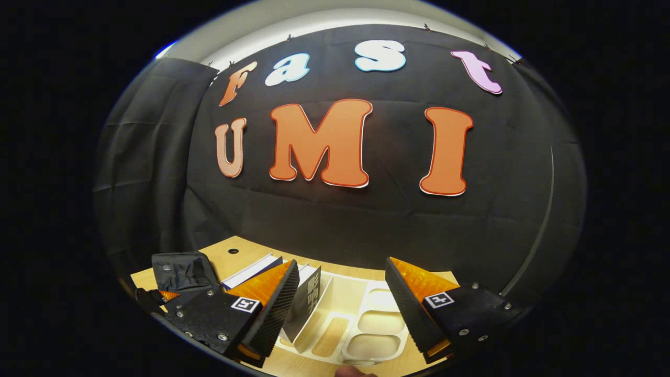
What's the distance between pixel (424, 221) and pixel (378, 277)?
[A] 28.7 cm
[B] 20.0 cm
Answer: A
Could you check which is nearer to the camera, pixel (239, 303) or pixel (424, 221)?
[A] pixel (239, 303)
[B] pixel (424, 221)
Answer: A
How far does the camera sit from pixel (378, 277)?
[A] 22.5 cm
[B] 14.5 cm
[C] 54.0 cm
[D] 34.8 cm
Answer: C
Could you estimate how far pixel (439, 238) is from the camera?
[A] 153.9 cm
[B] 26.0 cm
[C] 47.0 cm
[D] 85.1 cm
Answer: C
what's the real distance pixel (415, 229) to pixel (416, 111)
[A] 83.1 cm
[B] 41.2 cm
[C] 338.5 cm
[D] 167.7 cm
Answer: B
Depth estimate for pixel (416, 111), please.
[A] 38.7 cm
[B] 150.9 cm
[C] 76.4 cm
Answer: A
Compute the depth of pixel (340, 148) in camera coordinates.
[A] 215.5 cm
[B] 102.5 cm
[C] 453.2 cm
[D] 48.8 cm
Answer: D
